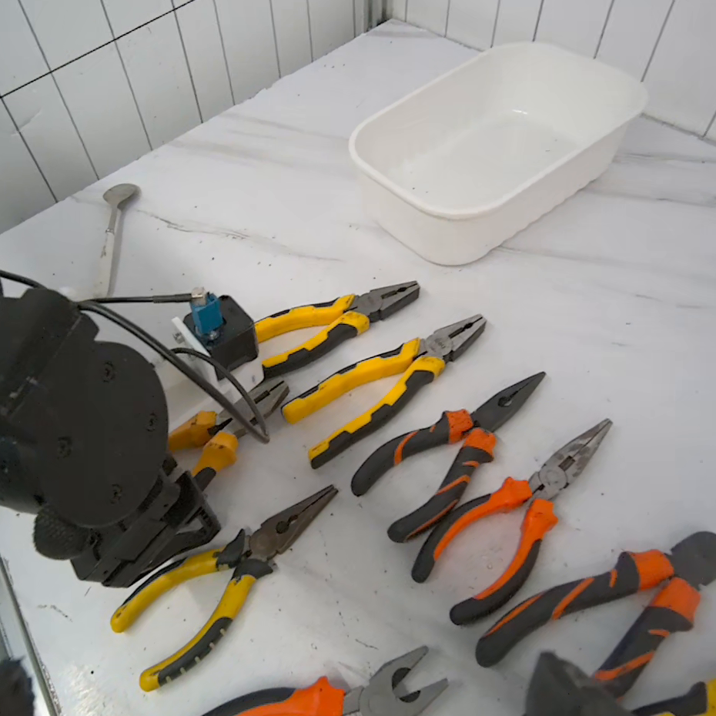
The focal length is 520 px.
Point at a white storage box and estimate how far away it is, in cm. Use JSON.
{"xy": [503, 136], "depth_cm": 54.1}
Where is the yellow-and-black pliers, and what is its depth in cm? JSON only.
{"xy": [343, 316], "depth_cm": 42.4}
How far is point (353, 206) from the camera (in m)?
0.522
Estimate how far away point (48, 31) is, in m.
0.557
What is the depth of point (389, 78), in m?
0.648
